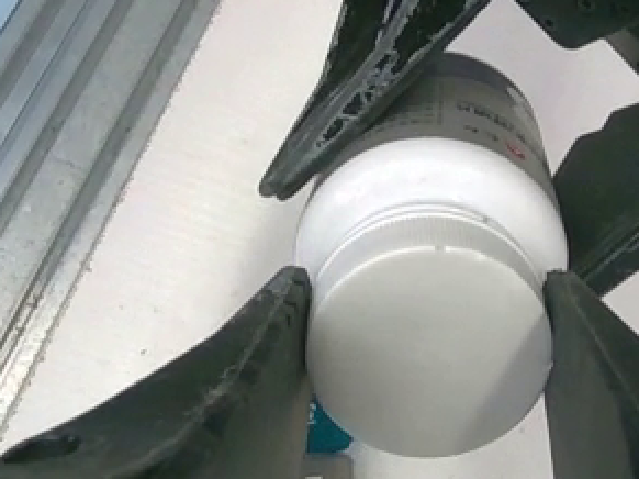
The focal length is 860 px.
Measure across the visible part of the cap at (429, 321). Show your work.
True span ≈ 4.1 cm
Endpoints: (429, 214), (429, 455)
Apparent span = 455 − 214 = 241 px
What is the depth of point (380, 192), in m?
0.144
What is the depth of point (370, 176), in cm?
14.6
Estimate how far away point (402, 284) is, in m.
0.128
